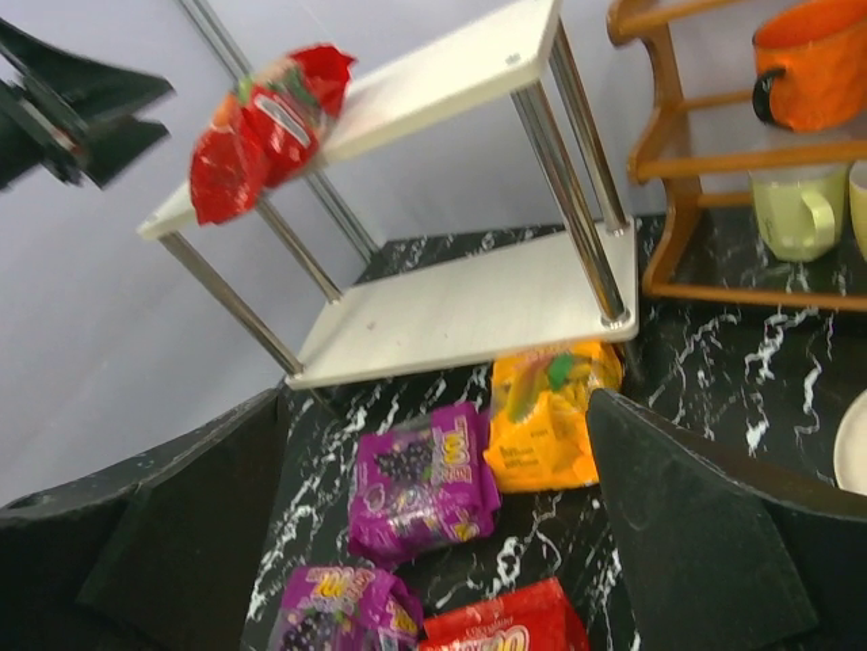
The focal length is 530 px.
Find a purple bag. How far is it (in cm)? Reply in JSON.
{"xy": [426, 494], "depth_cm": 50.8}
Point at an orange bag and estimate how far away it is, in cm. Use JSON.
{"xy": [537, 450], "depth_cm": 49.7}
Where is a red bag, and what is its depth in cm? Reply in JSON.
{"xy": [268, 125], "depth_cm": 44.6}
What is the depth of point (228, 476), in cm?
10.5
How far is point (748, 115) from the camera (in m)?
0.538
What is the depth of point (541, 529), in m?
0.504
